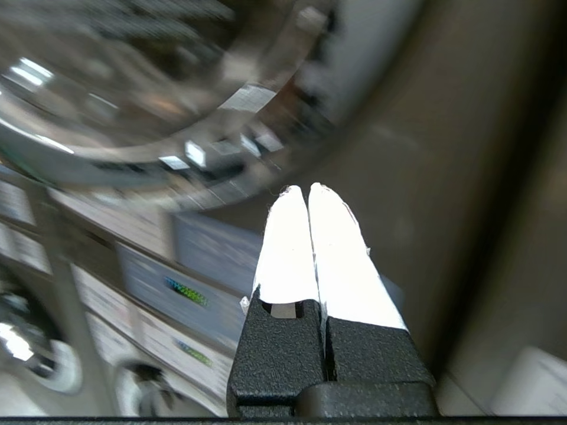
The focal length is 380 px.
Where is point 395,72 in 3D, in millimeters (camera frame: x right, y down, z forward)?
(83, -104, 288)

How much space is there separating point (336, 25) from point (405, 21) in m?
0.048

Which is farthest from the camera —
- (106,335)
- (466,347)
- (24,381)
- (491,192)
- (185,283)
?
(24,381)

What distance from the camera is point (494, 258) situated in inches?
12.37

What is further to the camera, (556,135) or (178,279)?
(178,279)

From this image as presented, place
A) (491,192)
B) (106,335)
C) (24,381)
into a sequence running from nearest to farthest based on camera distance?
1. (491,192)
2. (106,335)
3. (24,381)

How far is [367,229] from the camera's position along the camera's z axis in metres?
0.361

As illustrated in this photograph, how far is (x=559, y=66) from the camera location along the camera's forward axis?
242mm

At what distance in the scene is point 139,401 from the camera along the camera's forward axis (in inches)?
33.37

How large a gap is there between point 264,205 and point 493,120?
22.1 cm

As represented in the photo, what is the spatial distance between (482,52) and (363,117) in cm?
9.3

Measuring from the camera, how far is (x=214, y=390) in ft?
2.060

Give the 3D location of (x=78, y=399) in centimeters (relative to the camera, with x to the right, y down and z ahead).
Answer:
(-61.1, 55.7, 112.2)

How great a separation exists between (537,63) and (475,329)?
22.6cm

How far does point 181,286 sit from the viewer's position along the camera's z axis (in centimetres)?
54.5

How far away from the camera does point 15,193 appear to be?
0.754 m

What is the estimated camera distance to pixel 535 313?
30.5cm

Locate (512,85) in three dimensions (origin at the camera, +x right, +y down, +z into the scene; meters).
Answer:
(0.153, -0.085, 0.259)

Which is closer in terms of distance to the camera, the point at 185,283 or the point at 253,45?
the point at 253,45

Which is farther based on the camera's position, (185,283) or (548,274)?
(185,283)

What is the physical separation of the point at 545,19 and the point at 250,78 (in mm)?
204

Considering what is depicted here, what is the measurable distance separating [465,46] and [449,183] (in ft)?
0.333

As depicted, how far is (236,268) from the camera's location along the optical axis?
46.7cm
